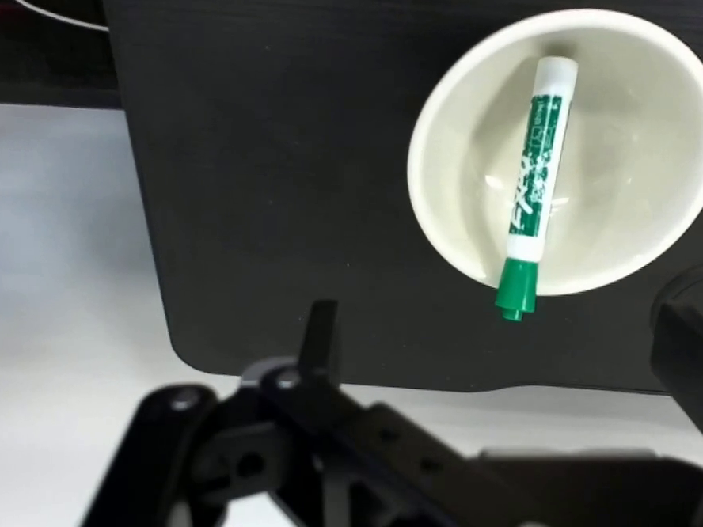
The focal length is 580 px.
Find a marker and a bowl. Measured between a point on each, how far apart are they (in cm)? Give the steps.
Marker: pixel (539, 176), depth: about 24.5 cm
Bowl: pixel (643, 128), depth: about 26.4 cm
Difference across the image: about 5.7 cm
Depth difference = 26.4 - 24.5 = 1.9 cm
Distance = sqrt(difference across the image^2 + depth difference^2) = sqrt(5.7^2 + 1.9^2) = 6.0 cm
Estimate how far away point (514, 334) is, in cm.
37.0
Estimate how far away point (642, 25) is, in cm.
21.4
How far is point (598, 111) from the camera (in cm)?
28.0
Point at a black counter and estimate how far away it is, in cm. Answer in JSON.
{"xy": [270, 168], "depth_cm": 31.6}
